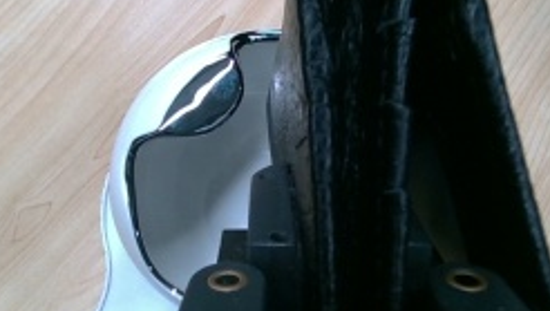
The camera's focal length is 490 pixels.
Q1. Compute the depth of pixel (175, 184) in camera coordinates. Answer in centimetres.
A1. 24.0 centimetres

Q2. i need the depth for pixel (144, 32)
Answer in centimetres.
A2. 33.9 centimetres

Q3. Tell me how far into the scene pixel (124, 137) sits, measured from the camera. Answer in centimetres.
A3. 19.8 centimetres

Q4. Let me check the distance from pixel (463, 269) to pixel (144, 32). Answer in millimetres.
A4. 307 millimetres

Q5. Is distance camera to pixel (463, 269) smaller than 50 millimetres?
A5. no

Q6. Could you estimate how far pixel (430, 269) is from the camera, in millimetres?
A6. 76 millimetres

